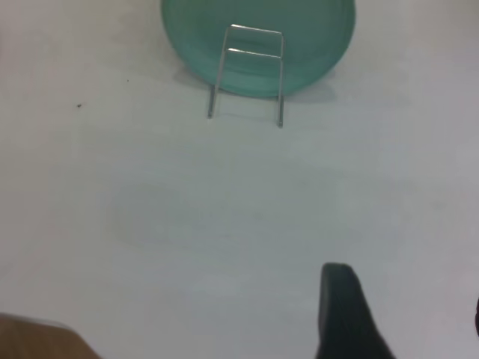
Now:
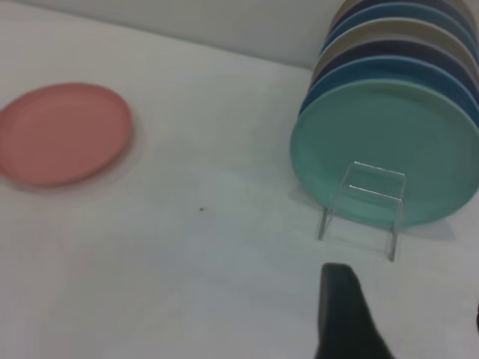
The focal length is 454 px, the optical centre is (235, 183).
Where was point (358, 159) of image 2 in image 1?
[234, 22]
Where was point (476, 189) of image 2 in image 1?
[349, 41]
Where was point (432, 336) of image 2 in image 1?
[322, 186]
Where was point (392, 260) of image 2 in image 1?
[281, 126]
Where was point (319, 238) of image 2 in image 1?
[209, 116]
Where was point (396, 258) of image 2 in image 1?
[284, 123]
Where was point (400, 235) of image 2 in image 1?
[286, 102]
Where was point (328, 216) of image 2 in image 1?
[216, 94]
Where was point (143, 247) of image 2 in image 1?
[19, 150]
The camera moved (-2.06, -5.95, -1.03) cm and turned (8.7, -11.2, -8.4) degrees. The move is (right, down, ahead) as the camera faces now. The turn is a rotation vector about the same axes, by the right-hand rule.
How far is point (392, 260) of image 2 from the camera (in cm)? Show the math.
Same point in image 1: (281, 126)
Lens distortion: small
Without the rotation = (281, 126) rotated by (-8.7, 11.2, 8.4) degrees = (376, 209)
Parallax in y = 209 - 260 = -51 px
Pixels from centre = 209 - 183 = 26 px
Depth = (focal length * move down - pixels from centre * move ahead) / parallax = (454 * (-5.95) - 26 * (-1.03)) / (-51) = (-2701.3 - (-26.78)) / (-51) = -2674.52 / (-51) = 52.4 cm
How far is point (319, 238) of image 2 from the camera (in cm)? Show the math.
Same point in image 1: (209, 116)
Lens distortion: small
Without the rotation = (209, 116) rotated by (-8.7, 11.2, 8.4) degrees = (303, 189)
Parallax in y = 189 - 238 = -49 px
Pixels from centre = 189 - 183 = 6 px
Depth = (focal length * move down - pixels from centre * move ahead) / parallax = (454 * (-5.95) - 6 * (-1.03)) / (-49) = (-2701.3 - (-6.18)) / (-49) = -2695.12 / (-49) = 55.0 cm
